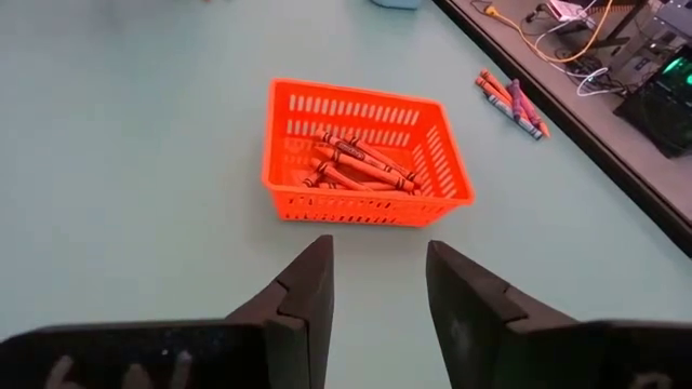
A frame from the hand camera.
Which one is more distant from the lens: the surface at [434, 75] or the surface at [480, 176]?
The surface at [434, 75].

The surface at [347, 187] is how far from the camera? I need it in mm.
285 millimetres.

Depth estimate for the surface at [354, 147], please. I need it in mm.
309 millimetres.

